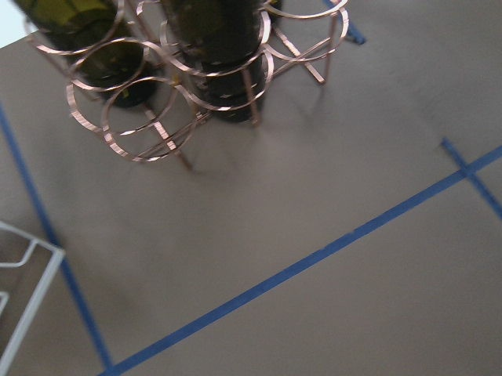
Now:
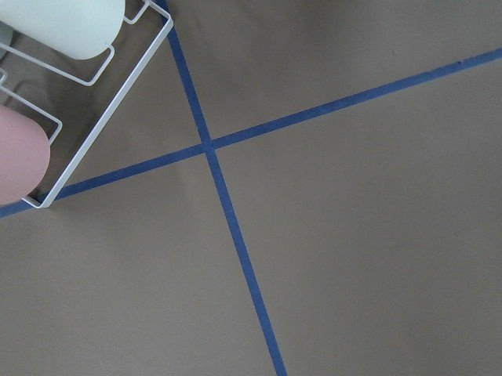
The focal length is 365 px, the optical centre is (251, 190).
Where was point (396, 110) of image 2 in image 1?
[299, 292]
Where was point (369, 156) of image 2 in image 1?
[283, 349]
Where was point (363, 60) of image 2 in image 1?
[254, 248]
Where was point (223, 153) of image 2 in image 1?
out of view
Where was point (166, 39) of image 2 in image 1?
[60, 270]
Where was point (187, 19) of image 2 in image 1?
[77, 246]
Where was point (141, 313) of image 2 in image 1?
out of view
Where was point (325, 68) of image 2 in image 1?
[218, 264]
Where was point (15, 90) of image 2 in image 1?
out of view
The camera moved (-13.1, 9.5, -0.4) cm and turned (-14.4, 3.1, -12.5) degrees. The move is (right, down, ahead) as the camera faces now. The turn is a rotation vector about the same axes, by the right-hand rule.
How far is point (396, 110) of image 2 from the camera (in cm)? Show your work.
Match in image 1: (299, 292)
Lens distortion: small
Corrected for the turn = (299, 292) rotated by (14.4, -3.1, 12.5) degrees = (265, 204)
Parallax in x = 265 - 396 = -131 px
Pixels from centre = 265 - 251 = 14 px
Depth = (focal length × move right - pixels from centre × move ahead) / parallax = (365 × (-13.1) - 14 × (-0.4)) / (-131) = (-4781.5 - (-5.6)) / (-131) = -4775.9 / (-131) = 36.5 cm
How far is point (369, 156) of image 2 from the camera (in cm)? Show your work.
Match in image 1: (283, 349)
Lens distortion: small
Corrected for the turn = (283, 349) rotated by (14.4, -3.1, 12.5) degrees = (239, 250)
Parallax in x = 239 - 369 = -130 px
Pixels from centre = 239 - 251 = -12 px
Depth = (focal length × move right - pixels from centre × move ahead) / parallax = (365 × (-13.1) - (-12) × (-0.4)) / (-130) = (-4781.5 - 4.8) / (-130) = -4786.3 / (-130) = 36.8 cm
